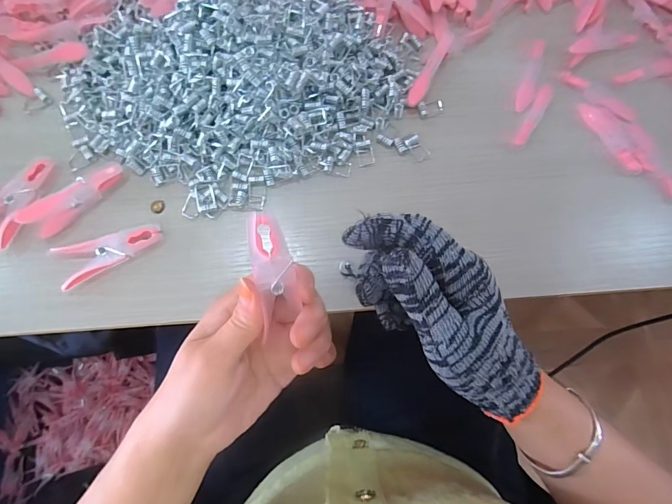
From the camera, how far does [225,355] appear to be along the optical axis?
0.704ft

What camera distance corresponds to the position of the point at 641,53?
36.4 centimetres

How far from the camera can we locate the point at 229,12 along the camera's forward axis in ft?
1.03

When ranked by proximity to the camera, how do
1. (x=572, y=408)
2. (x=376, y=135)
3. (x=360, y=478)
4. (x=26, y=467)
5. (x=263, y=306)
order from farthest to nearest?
(x=26, y=467) → (x=376, y=135) → (x=360, y=478) → (x=572, y=408) → (x=263, y=306)

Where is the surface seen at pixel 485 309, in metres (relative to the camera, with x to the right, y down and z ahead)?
(0.082, 0.032, 0.214)

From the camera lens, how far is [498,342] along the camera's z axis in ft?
0.71

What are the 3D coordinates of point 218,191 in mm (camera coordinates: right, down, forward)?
(-96, -50, 320)

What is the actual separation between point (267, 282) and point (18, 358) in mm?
1111

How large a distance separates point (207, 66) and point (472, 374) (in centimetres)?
29.7

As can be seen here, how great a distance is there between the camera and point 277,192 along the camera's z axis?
32.8 cm

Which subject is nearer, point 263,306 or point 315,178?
point 263,306

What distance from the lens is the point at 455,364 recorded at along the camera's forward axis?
0.701 feet

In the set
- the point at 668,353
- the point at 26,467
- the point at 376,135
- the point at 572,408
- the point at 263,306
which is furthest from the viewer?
the point at 668,353

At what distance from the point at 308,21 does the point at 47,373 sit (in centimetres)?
102.9

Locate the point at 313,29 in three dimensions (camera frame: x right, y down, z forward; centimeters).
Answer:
(-1.8, -18.4, 32.2)

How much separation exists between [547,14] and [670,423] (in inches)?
43.98

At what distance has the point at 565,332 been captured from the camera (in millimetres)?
1103

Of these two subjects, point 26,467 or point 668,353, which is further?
point 668,353

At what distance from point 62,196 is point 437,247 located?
0.914ft

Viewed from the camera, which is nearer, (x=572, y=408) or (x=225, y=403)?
(x=225, y=403)

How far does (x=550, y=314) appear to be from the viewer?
1111 millimetres

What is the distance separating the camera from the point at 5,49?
1.105 feet

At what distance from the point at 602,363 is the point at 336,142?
1.02m
